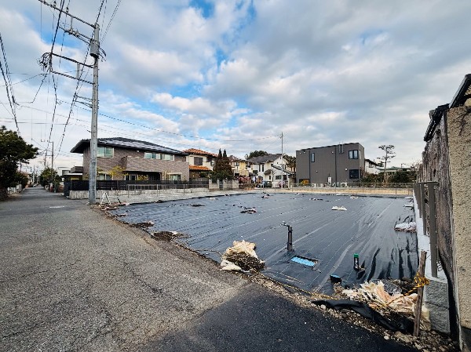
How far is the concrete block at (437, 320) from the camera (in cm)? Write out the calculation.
Edges: (425, 303), (448, 333)
True span ~ 40.4 cm
Span in the image = sqrt((448 - 425)**2 + (333 - 303)**2) = 38 px
Focal length ~ 200 px
Distance = focal length * true span / span in the image = 200 * 40.4 / 38 = 212.6 cm
